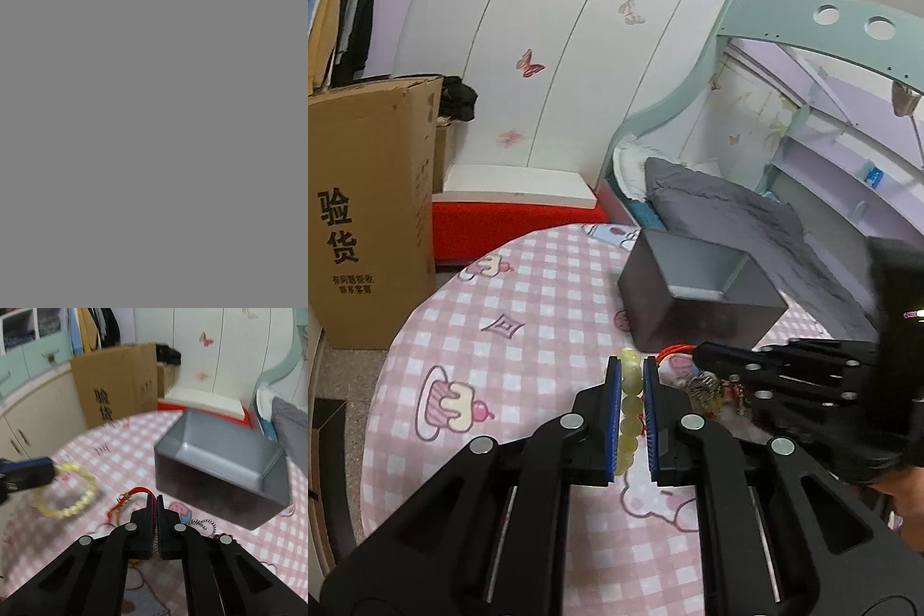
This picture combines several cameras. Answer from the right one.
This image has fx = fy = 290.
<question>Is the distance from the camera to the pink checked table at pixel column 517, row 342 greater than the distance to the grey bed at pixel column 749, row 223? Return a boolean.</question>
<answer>False</answer>
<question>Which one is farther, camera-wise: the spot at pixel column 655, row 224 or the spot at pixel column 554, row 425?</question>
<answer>The spot at pixel column 655, row 224</answer>
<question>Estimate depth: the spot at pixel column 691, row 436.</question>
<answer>Approx. 7 cm</answer>
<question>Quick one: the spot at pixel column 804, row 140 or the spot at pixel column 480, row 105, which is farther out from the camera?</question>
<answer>The spot at pixel column 804, row 140</answer>
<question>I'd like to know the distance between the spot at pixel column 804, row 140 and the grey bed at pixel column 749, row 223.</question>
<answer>Approx. 96 cm</answer>
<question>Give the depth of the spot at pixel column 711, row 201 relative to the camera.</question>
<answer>Approx. 123 cm</answer>
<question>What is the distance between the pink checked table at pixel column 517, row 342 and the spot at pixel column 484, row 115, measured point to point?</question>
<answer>Approx. 124 cm</answer>
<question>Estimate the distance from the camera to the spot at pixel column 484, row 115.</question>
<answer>Approx. 97 cm</answer>
